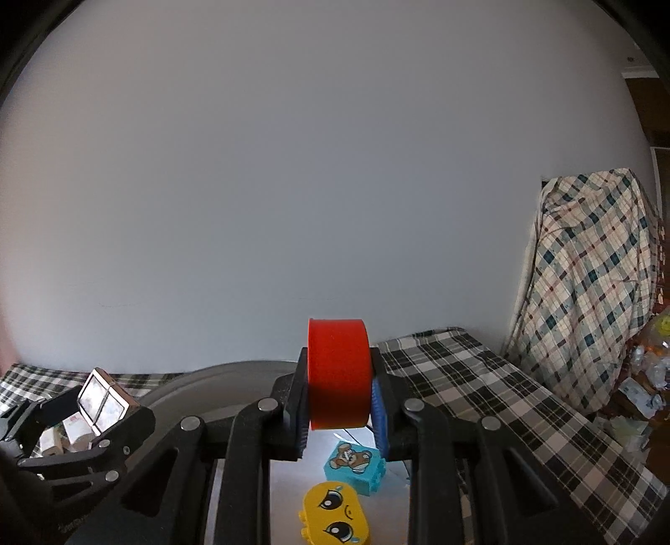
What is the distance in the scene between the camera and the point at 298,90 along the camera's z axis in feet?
0.90

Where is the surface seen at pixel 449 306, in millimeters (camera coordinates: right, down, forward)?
(197, 31, 421)

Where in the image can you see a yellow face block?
(335, 516)

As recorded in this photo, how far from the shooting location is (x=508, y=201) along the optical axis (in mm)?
394

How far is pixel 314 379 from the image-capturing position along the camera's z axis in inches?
3.66

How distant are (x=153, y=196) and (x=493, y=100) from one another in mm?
609

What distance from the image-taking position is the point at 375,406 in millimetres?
86

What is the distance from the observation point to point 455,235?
38.6 cm

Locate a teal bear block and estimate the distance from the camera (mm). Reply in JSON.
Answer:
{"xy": [355, 461], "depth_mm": 165}

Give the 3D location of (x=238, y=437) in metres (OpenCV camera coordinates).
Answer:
(-0.028, 0.042, 0.061)

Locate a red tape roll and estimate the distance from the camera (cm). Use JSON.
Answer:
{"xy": [338, 373], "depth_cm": 9.4}

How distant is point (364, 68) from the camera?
277mm

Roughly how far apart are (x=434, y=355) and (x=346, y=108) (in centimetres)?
38.6

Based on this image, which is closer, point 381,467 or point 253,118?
point 381,467

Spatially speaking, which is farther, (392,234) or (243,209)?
(392,234)

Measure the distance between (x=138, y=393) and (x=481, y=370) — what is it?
1.659 ft

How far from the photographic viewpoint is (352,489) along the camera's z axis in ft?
0.45

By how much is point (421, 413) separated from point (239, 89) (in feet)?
1.30

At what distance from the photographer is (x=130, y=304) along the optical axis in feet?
0.99
